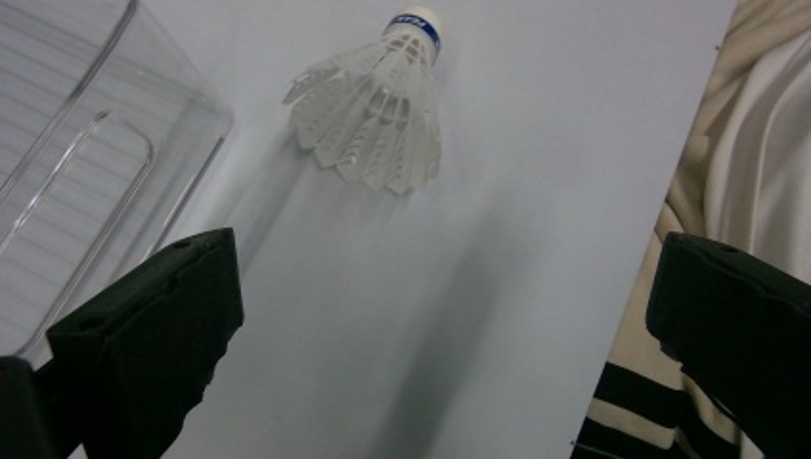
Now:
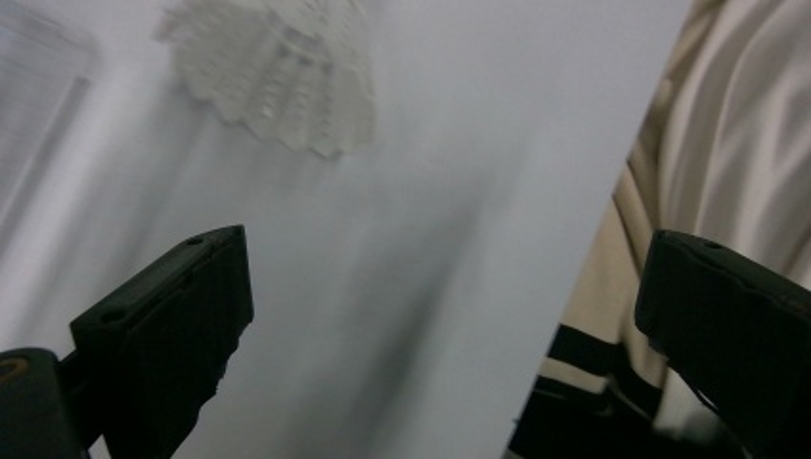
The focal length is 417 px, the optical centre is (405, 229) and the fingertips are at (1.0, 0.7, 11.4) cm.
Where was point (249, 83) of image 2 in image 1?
[342, 138]
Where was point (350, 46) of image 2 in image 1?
[421, 109]
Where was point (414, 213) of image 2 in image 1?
[471, 242]
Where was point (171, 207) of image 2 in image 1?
[273, 234]
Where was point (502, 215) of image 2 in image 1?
[550, 246]
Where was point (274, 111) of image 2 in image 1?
[359, 159]
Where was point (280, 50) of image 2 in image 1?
[366, 114]
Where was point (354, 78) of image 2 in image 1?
[424, 127]
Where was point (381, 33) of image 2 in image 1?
[445, 97]
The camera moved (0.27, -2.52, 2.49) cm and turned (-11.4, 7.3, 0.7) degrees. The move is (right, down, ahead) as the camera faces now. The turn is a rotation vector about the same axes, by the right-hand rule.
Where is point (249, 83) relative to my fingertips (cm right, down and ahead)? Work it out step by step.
Same point in image 1: (342, 138)
Lens distortion: small
Corrected for the turn = (342, 138) rotated by (11.4, -7.3, -0.7) degrees = (278, 43)
Shift in y = 43 − 83 = -40 px
Pixels from centre = 43 − 229 = -186 px
Depth = (focal length × move down − pixels from centre × move ahead) ÷ shift = (417 × (-2.52) − (-186) × 2.49) ÷ (-40) = (-1050.84 − (-463.14)) ÷ (-40) = -587.7 ÷ (-40) = 14.7 cm
Right of the camera = (x − centre x) × depth ÷ focal length = (249 − 405) × 14.7 ÷ 417 = -5.5 cm
Down from the camera = (y − centre y) × depth ÷ focal length = (83 − 229) × 14.7 ÷ 417 = -5.1 cm
From the fingertips = (right, down, depth) − fingertips = (-5.5, -5.1, 14.7) − (1.0, 0.7, 11.4) = (-6.5, -5.8, 3.3) cm
Between the fingers? no
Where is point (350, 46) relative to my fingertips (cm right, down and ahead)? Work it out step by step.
Same point in image 1: (421, 109)
Lens distortion: small
Corrected for the turn = (421, 109) rotated by (11.4, -7.3, -0.7) degrees = (365, 12)
Shift in y = 12 − 46 = -34 px
Pixels from centre = 12 − 229 = -217 px
Depth = (focal length × move down − pixels from centre × move ahead) ÷ shift = (417 × (-2.52) − (-217) × 2.49) ÷ (-34) = (-1050.84 − (-540.33)) ÷ (-34) = -510.51 ÷ (-34) = 15.0 cm
Right of the camera = (x − centre x) × depth ÷ focal length = (350 − 405) × 15.0 ÷ 417 = -2.0 cm
Down from the camera = (y − centre y) × depth ÷ focal length = (46 − 229) × 15.0 ÷ 417 = -6.6 cm
From the fingertips = (right, down, depth) − fingertips = (-2.0, -6.6, 15.0) − (1.0, 0.7, 11.4) = (-3.0, -7.3, 3.6) cm
Between the fingers? no
